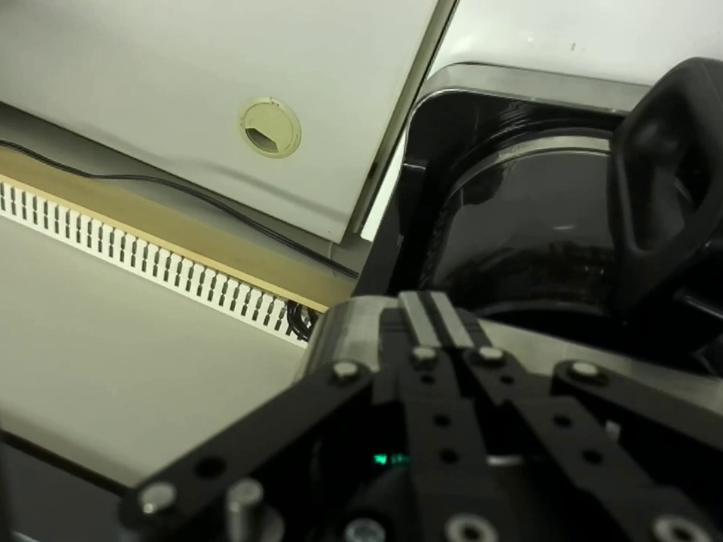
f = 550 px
Prompt: What is the distance between the camera and point (x=171, y=403)?
Response: 18.4 in.

Prompt: How far does the camera sit from point (x=228, y=446)?
Response: 3.8 in.

Prompt: Report the depth value at point (x=351, y=126).
Response: 21.4 in.

Prompt: Camera-to-point (x=129, y=213) range?
Response: 20.6 in.

Prompt: Tell me how far it is between point (x=561, y=447) and point (x=236, y=441).
Response: 2.2 in.

Prompt: What's the camera depth reading for point (x=690, y=257)?
Response: 7.5 in.

Prompt: camera to point (x=236, y=441) distance pls
Response: 3.8 in.

Prompt: Could you work out the distance between point (x=351, y=126) and point (x=228, y=446)?
Response: 19.0 in.

